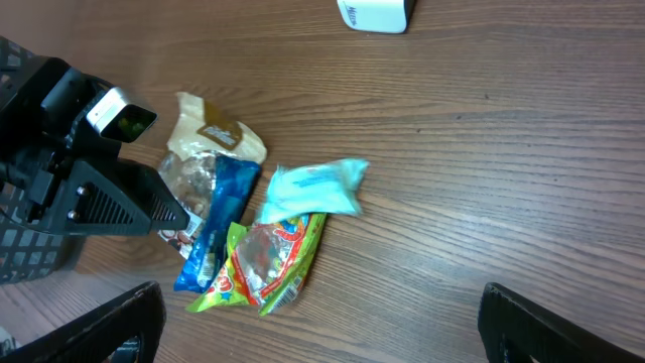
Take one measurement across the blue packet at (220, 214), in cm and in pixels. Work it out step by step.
True size ≈ 19.0 cm
Endpoints: (195, 292), (238, 160)
Size in the image = √((238 − 195)² + (292 − 160)²) = 139 px
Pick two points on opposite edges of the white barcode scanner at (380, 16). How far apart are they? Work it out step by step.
True size ≈ 8.8 cm
Endpoints: (343, 16), (409, 16)
Size in the image = 409 − 343 = 66 px
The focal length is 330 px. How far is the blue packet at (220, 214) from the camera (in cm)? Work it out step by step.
Distance = focal length × true size / size in the image = 330 × 19.0 / 139 = 45.1 cm
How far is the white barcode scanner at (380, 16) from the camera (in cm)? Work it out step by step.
Distance = focal length × true size / size in the image = 330 × 8.8 / 66 = 44.0 cm
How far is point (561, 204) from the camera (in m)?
0.309
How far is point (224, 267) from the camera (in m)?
0.376
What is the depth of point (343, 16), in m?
0.434
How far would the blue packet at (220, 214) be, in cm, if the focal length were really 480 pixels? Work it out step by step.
Distance = focal length × true size / size in the image = 480 × 19.0 / 139 = 65.6 cm
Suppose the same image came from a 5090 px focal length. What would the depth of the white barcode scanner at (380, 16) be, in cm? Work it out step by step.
Distance = focal length × true size / size in the image = 5090 × 8.8 / 66 = 678.7 cm
